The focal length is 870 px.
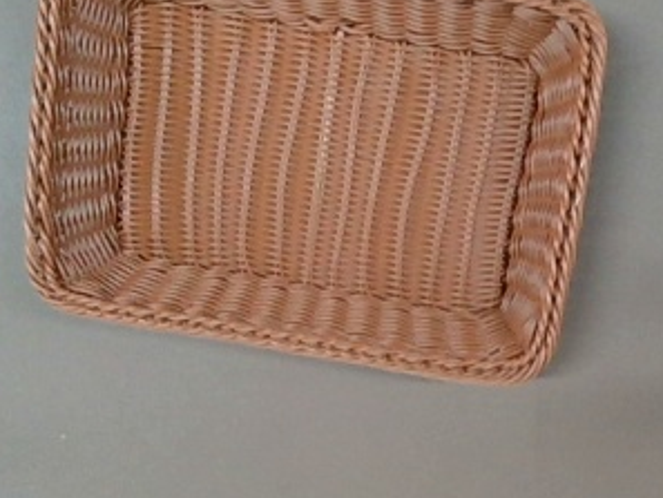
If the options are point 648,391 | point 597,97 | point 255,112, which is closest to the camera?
point 597,97

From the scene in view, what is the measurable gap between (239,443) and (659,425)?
0.301 m

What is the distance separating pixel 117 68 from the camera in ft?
2.055

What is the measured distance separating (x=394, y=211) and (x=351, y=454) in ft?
0.578

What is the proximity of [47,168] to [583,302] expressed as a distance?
1.188 feet

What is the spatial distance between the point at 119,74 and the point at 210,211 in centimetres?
10.8

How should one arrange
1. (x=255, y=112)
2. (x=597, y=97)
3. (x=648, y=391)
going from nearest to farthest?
(x=597, y=97)
(x=648, y=391)
(x=255, y=112)

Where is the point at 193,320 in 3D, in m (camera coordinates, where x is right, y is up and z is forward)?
(-0.088, -0.048, 0.579)

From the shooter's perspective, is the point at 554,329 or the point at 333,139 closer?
the point at 554,329

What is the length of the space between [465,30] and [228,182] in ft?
0.627

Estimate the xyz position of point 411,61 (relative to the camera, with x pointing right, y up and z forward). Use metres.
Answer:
(0.055, 0.125, 0.596)

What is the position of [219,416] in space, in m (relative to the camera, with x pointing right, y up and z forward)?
(-0.079, -0.121, 0.633)

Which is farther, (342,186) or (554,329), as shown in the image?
(342,186)

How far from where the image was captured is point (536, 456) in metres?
0.592

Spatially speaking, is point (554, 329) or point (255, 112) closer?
point (554, 329)

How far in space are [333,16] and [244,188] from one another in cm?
13.0

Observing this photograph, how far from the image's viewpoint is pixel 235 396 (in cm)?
63.0

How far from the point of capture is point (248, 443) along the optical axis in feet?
2.066

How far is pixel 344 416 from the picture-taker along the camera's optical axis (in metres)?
0.616

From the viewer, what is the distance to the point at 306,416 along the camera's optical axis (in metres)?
0.621

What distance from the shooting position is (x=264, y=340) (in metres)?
0.571

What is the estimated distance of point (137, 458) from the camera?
64.6cm

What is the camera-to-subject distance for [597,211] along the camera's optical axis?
57.7 cm
